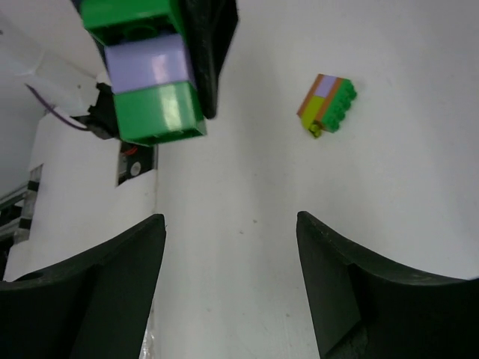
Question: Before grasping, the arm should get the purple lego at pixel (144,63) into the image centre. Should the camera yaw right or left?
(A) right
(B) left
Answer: B

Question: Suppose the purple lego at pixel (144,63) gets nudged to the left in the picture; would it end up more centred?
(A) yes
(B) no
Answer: B

